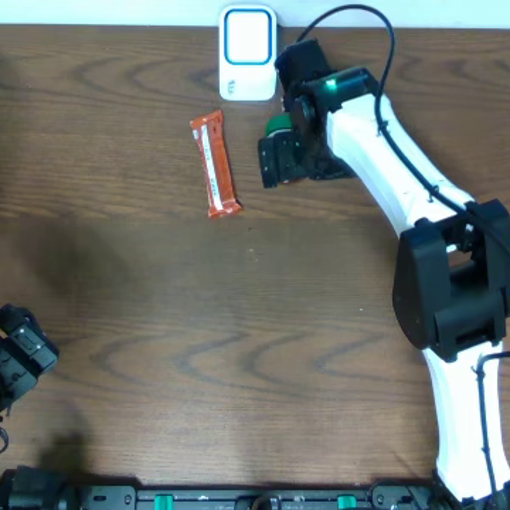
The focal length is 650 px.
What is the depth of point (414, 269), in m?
0.55
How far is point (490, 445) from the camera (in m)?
0.65
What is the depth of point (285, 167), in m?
0.85
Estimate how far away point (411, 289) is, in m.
0.57
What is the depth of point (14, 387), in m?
0.56
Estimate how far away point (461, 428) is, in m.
0.63
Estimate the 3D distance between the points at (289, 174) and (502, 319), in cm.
35.4
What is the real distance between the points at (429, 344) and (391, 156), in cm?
17.7
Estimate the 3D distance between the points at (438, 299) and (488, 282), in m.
0.06
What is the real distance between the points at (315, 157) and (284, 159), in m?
0.06
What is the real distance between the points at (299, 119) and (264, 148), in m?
0.18
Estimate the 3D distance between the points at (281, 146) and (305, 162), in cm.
4.9
